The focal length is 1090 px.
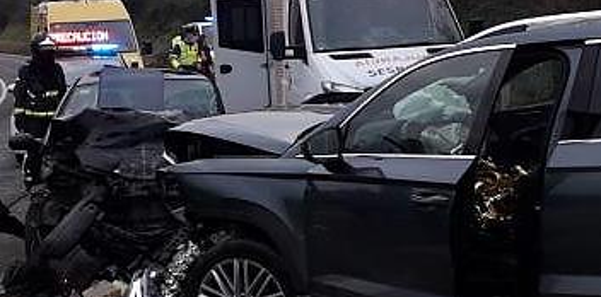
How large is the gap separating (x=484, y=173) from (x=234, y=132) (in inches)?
84.4

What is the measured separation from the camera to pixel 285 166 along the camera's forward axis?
5.43 m

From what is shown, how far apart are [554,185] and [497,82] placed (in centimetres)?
57

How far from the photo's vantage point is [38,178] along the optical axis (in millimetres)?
8519

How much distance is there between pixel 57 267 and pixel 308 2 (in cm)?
588

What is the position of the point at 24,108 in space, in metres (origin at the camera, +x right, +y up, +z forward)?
(-2.91, 0.42, 11.38)

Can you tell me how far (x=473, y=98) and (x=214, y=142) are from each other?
218cm

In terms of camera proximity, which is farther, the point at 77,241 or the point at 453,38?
the point at 453,38

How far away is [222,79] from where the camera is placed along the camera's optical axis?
14.5 metres

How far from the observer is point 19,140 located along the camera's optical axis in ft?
29.9

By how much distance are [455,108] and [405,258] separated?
73 cm

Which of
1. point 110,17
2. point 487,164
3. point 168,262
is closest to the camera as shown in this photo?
point 487,164

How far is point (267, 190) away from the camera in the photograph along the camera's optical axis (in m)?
5.44

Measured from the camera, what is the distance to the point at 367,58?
38.3 feet

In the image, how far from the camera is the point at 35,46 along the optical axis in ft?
37.4

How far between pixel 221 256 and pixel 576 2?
21156mm

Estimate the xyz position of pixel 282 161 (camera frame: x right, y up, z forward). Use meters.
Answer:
(-0.09, -0.06, 5.49)

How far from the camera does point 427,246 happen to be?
15.8 feet

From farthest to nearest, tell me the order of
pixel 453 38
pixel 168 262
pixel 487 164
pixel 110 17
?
pixel 110 17 > pixel 453 38 > pixel 168 262 > pixel 487 164

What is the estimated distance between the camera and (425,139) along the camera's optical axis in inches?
199

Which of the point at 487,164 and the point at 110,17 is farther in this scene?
the point at 110,17

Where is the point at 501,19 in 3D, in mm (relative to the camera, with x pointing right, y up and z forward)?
(5355, 3452, 29339)
